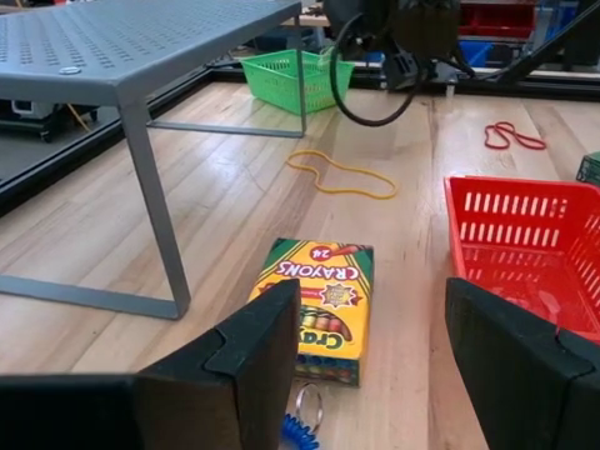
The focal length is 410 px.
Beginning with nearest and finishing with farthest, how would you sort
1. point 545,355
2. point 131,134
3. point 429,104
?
point 545,355
point 131,134
point 429,104

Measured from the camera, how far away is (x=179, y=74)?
0.234 metres

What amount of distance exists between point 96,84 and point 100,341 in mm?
161

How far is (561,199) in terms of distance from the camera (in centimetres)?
28.5

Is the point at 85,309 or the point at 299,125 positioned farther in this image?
the point at 299,125

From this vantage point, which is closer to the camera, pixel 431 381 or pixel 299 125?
pixel 431 381

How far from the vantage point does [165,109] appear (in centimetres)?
63.3

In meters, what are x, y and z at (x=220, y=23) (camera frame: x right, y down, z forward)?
(-0.060, -0.156, 0.319)

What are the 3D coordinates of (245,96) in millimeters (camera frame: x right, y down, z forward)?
(-87, -208, 669)

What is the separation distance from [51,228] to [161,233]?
201mm

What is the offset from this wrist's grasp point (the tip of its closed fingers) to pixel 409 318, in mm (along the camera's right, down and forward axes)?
(53, 42, 156)

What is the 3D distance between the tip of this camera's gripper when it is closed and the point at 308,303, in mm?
141

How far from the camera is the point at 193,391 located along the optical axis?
0.048 m

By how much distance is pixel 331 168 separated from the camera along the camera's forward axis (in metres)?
0.449

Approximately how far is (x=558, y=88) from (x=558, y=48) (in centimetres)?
6.0

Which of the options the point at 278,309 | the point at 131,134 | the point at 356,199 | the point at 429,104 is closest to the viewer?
the point at 278,309

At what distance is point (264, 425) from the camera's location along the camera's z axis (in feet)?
0.245

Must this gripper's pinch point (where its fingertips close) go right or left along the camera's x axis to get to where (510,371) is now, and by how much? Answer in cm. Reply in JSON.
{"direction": "right", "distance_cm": 1.8}

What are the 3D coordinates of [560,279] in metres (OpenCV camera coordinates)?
(0.190, 0.040, 0.277)

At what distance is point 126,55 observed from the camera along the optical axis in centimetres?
23.3

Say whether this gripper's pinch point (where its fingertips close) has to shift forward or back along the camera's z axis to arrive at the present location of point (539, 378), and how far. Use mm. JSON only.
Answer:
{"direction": "back", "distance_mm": 47}

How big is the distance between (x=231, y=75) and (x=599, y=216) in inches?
25.64

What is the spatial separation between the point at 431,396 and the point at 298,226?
18.7 cm

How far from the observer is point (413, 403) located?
0.703 feet

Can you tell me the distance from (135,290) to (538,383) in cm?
29.1

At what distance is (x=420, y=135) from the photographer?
51.3cm
